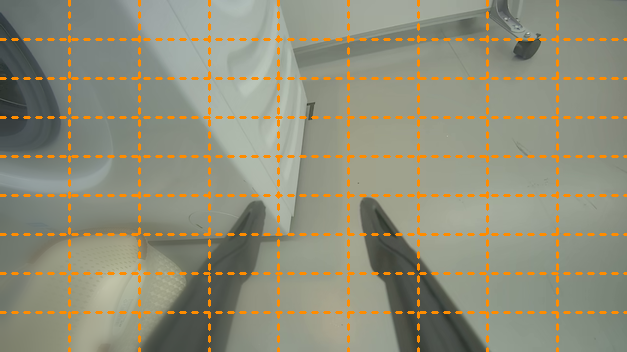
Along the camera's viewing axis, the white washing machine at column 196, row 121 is 23.5 cm out.
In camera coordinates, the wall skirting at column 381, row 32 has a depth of 74.1 cm.
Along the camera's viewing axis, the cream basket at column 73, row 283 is 46.4 cm out.
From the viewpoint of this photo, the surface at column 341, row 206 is 48.5 cm away.
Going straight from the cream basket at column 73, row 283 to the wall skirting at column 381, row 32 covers 99.9 cm.
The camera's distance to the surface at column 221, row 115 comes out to 26.4 cm.
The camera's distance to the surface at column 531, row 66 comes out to 59.9 cm.
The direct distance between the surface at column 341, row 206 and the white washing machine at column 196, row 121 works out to 32.4 cm.
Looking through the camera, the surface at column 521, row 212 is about 39.3 cm away.
